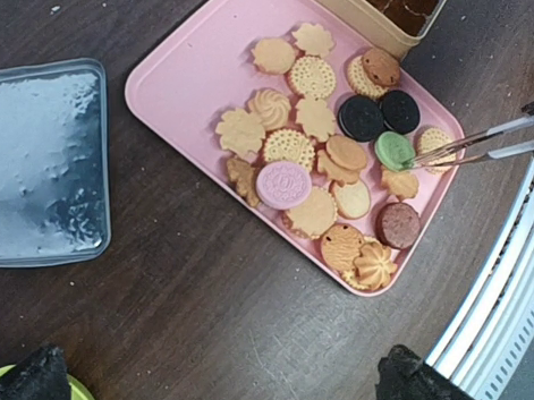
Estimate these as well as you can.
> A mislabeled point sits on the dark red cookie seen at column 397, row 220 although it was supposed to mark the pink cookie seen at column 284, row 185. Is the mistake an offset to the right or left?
right
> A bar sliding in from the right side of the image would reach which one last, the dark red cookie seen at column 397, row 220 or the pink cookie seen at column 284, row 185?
the pink cookie
